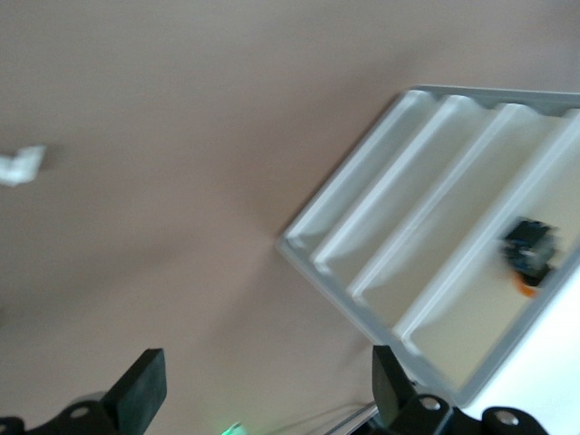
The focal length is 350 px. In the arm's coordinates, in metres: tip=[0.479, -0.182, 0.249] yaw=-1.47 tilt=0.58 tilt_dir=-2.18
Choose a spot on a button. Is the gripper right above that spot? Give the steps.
Button: at (528, 257)
Going straight down, the gripper lands at: (175, 188)
Offset right in the image: about 0.233 m
Offset up in the image: about -0.025 m
Image right, in the arm's axes = (cos(yaw), sin(yaw)) = (cos(-1.47), sin(-1.47)) = (0.101, -0.995)
Image up, in the arm's axes = (-sin(yaw), cos(yaw)) = (0.995, 0.101)
Move = offset right * image right + offset up * image up = 0.233 * (0.101, -0.995) + (-0.025) * (0.995, 0.101) = (-0.001, -0.234) m
New position = tip + move = (0.479, -0.182) + (-0.001, -0.234) = (0.478, -0.416) m
Distance to move = sqrt((-0.001)^2 + (-0.234)^2) = 0.234 m
Lined up (within 0.02 m)? 0.234 >= 0.02, so no
